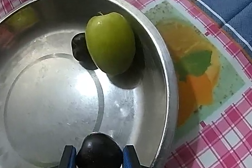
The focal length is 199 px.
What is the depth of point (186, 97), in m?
0.151
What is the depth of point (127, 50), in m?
0.146
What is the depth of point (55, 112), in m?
0.185
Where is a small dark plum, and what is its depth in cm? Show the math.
Location: (80, 49)
Endpoints: (76, 34), (83, 62)
Span in pixels = √((83 - 76)² + (62 - 34)²) = 29 px
True span ≈ 2.6 cm
Depth = focal length × true span / span in pixels = 199 × 2.6 / 29 = 17.8 cm
